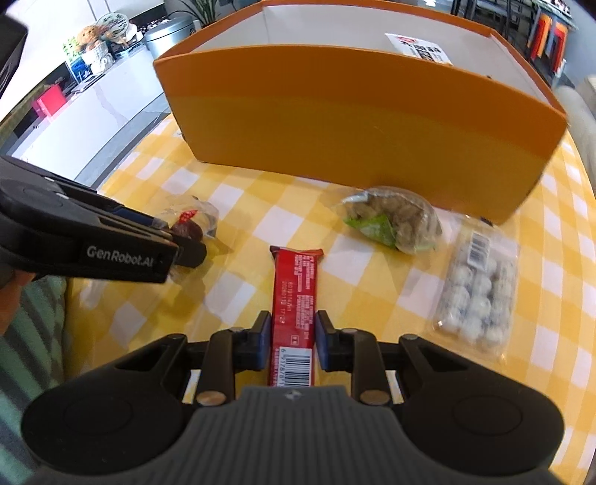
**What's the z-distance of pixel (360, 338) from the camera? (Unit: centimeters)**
Somewhere near 9.1 centimeters.

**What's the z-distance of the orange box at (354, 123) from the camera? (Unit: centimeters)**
Somewhere near 15.5 centimeters.

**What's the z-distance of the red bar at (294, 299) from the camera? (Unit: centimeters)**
Somewhere near 13.7 centimeters.

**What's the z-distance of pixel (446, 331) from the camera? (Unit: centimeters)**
Somewhere near 13.8 centimeters.

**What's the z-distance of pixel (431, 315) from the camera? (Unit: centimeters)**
Somewhere near 15.2 centimeters.

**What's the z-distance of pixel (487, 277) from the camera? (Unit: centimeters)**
Somewhere near 14.3 centimeters.

